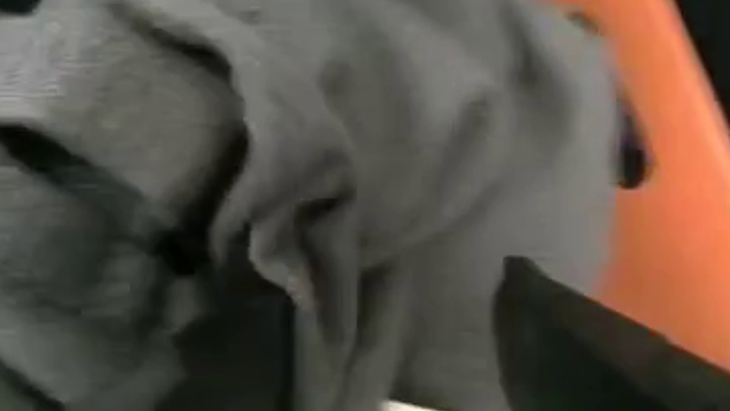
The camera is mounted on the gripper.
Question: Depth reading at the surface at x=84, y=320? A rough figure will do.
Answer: about 10cm

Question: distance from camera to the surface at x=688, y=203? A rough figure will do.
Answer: about 21cm

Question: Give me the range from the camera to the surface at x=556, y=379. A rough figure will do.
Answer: about 8cm

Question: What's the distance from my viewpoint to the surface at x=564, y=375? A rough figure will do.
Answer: about 8cm

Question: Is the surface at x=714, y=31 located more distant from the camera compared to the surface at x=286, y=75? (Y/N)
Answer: Y

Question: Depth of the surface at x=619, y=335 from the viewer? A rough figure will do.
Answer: about 8cm

